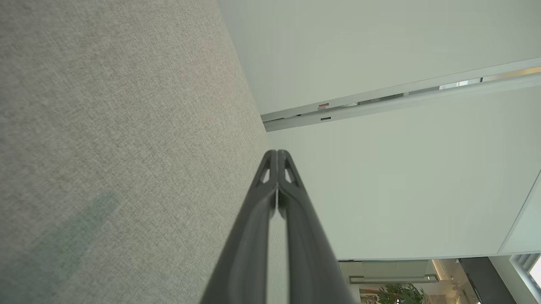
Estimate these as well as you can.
The distance from the camera to the spot at pixel (143, 230) comes out to 0.149 m.
The distance from the camera to the spot at pixel (202, 275) comes out to 0.194 m.
In this image, the depth of the spot at pixel (110, 204) is roughly 0.131 m.
The camera is separated from the spot at pixel (308, 65) by 0.640 m.
